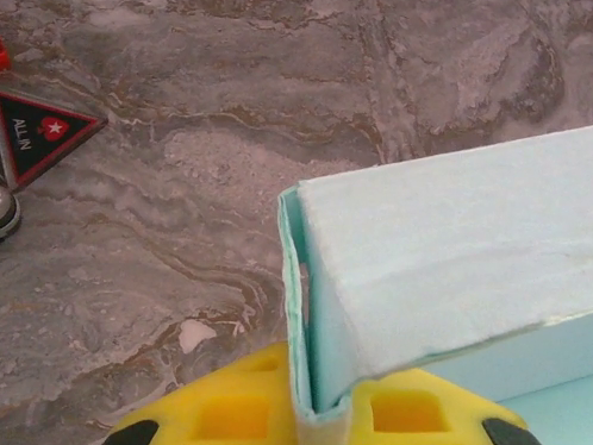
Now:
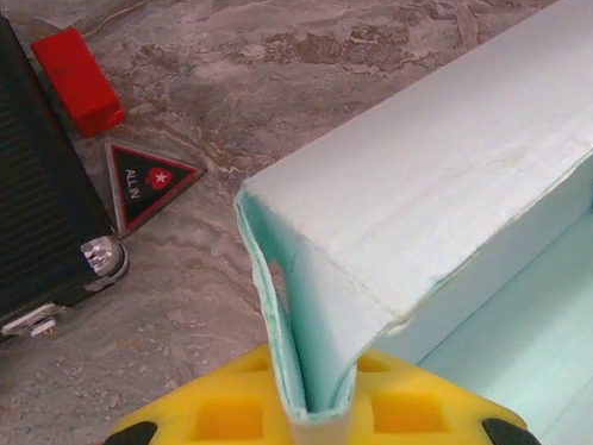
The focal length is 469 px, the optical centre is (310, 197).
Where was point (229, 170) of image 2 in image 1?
[132, 122]
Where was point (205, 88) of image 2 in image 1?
[102, 36]
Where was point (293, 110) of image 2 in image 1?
[198, 62]
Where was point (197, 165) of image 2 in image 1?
[96, 116]
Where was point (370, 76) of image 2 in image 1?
[276, 32]
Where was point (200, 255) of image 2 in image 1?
[103, 209]
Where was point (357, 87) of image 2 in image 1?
[263, 42]
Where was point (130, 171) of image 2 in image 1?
[18, 121]
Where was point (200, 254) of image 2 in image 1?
[103, 208]
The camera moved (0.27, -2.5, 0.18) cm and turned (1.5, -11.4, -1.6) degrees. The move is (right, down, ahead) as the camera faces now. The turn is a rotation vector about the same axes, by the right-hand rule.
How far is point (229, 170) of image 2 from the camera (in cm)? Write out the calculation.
In image 1: (132, 122)
Lens distortion: small
With the camera's turn undone = (132, 122) rotated by (-1.5, 11.4, 1.6) degrees = (235, 135)
Shift in y = 135 - 170 = -35 px
Pixels from centre = 135 - 197 = -62 px
Depth = (focal length · move down - pixels from centre · move ahead) / shift = (469 · (-2.5) - (-62) · 0.18) / (-35) = (-1172.5 - (-11.16)) / (-35) = -1161.34 / (-35) = 33.2 cm
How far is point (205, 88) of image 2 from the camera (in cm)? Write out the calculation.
In image 1: (102, 36)
Lens distortion: small
With the camera's turn undone = (102, 36) rotated by (-1.5, 11.4, 1.6) degrees = (211, 55)
Shift in y = 55 - 88 = -33 px
Pixels from centre = 55 - 197 = -142 px
Depth = (focal length · move down - pixels from centre · move ahead) / shift = (469 · (-2.5) - (-142) · 0.18) / (-33) = (-1172.5 - (-25.56)) / (-33) = -1146.94 / (-33) = 34.8 cm
